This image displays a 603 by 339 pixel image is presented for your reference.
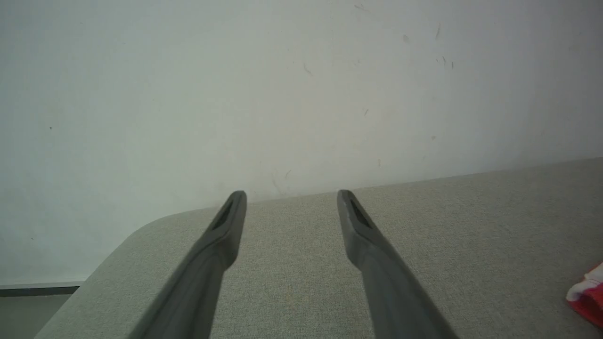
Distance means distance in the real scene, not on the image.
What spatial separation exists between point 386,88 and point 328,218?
32.4 centimetres

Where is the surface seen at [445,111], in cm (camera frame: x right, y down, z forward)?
(33.7, -11.9, 53.3)

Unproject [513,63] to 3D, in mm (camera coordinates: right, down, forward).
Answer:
(466, -217, 486)

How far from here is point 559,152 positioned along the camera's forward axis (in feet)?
1.905

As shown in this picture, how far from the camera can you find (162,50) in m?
0.449

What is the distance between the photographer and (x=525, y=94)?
52.1cm

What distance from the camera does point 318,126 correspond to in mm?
539

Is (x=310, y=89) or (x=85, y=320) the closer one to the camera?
(x=85, y=320)

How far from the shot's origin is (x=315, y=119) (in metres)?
0.530

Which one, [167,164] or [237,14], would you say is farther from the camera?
[167,164]

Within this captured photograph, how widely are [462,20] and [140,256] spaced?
0.740 m

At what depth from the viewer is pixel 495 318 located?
182mm

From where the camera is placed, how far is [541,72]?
0.498m

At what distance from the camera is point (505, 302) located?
18.9 centimetres

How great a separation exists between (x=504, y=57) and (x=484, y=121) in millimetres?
144

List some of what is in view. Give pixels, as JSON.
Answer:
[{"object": "shorts", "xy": [589, 296]}]

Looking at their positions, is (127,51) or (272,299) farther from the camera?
(127,51)

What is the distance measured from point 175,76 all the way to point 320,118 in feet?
1.042
